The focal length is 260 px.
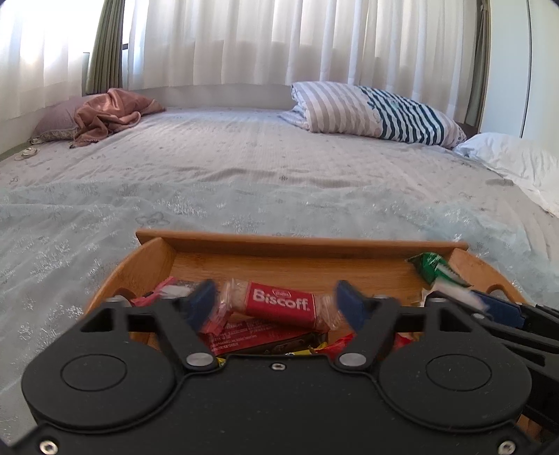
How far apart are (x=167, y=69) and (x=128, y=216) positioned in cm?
132.2

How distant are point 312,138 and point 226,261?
2.211ft

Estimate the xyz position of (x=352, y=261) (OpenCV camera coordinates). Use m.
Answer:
(0.071, 0.039, 0.246)

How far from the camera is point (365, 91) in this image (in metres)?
1.08

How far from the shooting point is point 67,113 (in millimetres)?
682

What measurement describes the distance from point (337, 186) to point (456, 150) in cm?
99.2

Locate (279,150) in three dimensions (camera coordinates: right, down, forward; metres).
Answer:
(0.000, -0.172, 0.624)

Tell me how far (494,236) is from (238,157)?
1.619 feet

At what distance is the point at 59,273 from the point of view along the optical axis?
0.584 feet

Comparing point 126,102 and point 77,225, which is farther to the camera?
point 126,102

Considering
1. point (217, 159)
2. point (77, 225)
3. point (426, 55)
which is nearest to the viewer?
point (77, 225)

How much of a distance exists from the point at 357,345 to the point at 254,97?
1.45 m

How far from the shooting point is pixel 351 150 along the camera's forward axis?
72.6 cm

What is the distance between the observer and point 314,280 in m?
0.22

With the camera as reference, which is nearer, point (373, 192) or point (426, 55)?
point (373, 192)

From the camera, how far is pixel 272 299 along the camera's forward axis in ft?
0.49

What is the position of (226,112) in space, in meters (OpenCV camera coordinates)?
(-0.258, -0.526, 1.172)

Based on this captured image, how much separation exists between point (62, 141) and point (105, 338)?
1007 millimetres

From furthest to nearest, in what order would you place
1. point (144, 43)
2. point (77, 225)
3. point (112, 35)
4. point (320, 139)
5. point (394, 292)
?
point (144, 43)
point (112, 35)
point (320, 139)
point (77, 225)
point (394, 292)

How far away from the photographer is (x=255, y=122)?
95.4 cm

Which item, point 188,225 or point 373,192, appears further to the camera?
point 373,192

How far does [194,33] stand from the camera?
1.10 m

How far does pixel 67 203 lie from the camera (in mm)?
279
